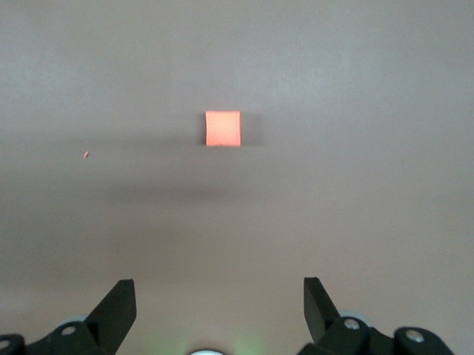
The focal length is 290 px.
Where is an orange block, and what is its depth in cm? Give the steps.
Pixel: (223, 123)
Edges: (207, 128), (240, 128)
Span in pixels = 240 - 207 = 33 px
Physical span ≈ 6.1 cm
Distance = focal length × physical span / span in pixels = 290 × 6.1 / 33 = 53.6 cm
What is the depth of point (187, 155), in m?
0.589
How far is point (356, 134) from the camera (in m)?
0.568
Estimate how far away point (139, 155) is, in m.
0.592
